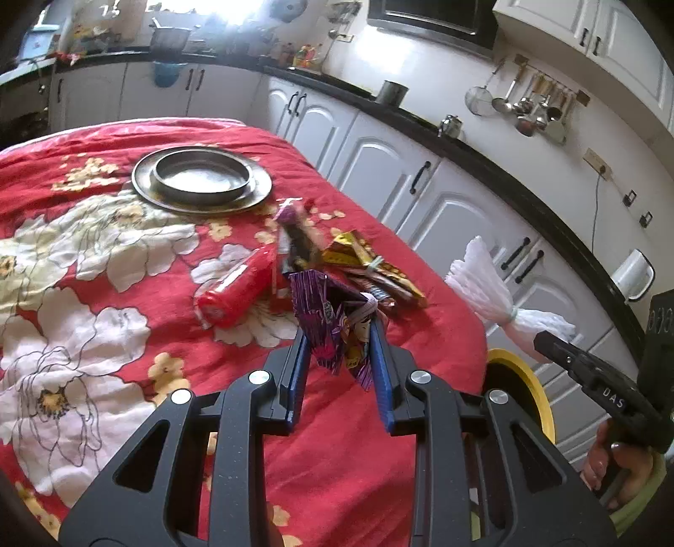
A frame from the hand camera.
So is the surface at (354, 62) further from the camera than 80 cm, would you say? yes
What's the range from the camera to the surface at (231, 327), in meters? I'd estimate 0.182 m.
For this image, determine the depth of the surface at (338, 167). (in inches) Maybe 40.5 in.
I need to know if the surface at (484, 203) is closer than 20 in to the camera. no
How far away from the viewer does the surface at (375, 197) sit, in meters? The depth is 0.947 m.
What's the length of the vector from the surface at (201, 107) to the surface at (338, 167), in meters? 0.917 m
